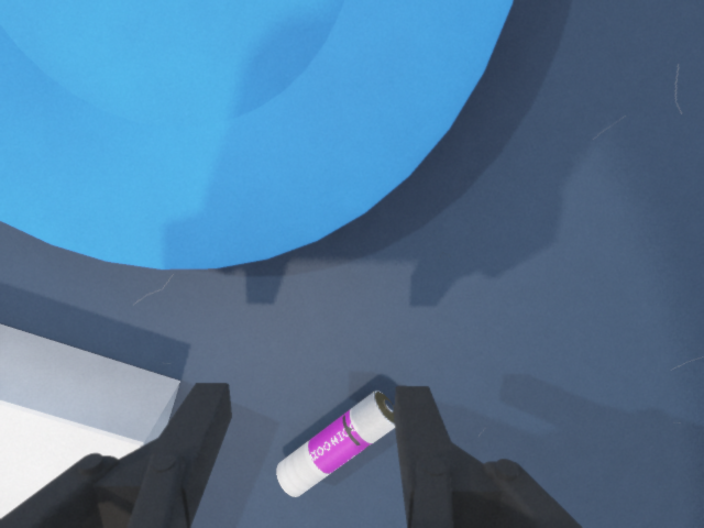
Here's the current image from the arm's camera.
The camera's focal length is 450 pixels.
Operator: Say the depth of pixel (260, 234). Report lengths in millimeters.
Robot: Estimated at 131 millimeters.
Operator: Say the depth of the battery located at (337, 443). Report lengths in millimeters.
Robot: Estimated at 162 millimeters.
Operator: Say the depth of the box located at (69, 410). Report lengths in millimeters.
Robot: Estimated at 138 millimeters.
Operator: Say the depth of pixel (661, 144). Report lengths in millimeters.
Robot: Estimated at 137 millimeters.
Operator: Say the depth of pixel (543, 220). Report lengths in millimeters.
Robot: Estimated at 146 millimeters.
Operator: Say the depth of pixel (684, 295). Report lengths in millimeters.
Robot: Estimated at 155 millimeters.
